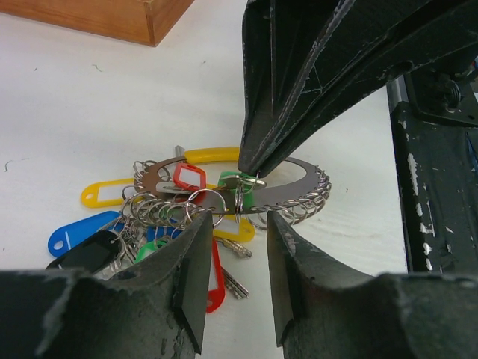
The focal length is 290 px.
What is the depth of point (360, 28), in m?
0.086
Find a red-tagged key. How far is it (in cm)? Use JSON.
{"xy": [188, 177], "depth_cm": 18.2}
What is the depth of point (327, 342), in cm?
5.2
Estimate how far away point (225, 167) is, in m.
0.239
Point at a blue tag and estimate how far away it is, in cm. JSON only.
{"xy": [69, 235], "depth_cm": 18.8}
